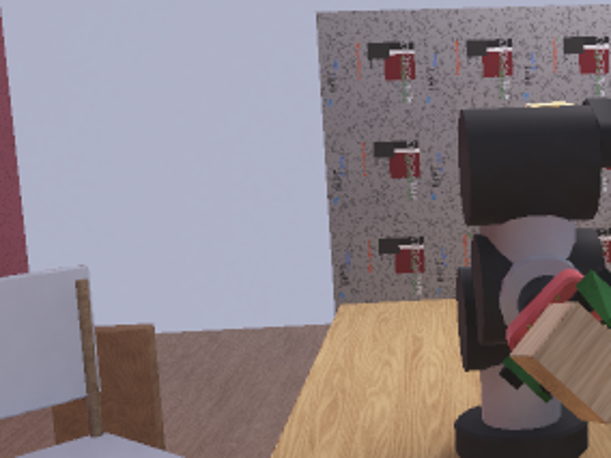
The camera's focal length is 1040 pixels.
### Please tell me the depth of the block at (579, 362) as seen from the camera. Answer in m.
0.715

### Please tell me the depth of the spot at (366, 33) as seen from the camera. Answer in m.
1.885

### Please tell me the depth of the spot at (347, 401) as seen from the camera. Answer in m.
1.324

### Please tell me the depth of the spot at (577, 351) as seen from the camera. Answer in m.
0.716

